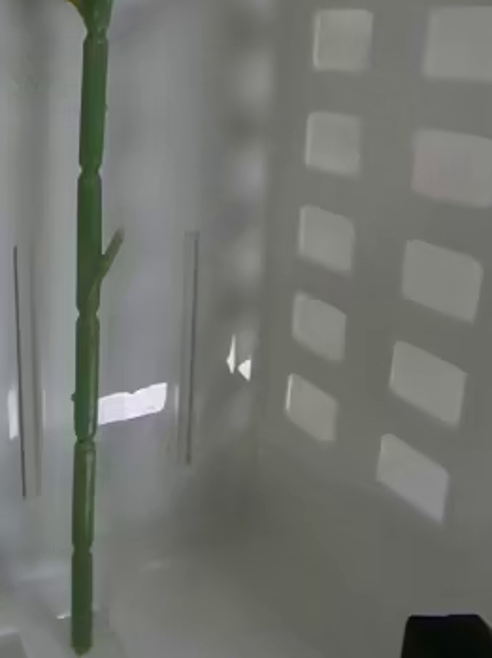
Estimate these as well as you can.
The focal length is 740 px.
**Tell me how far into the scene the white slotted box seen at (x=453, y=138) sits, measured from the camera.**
15.9 centimeters

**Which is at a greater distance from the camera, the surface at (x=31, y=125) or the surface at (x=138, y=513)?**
the surface at (x=138, y=513)

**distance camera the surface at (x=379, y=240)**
18.2 centimeters

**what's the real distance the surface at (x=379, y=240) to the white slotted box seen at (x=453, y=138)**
3.2 centimeters

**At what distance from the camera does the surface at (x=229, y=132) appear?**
19.8 centimeters

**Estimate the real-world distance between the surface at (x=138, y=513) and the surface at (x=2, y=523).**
4.1 centimeters

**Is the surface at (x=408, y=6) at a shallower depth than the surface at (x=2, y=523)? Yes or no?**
yes

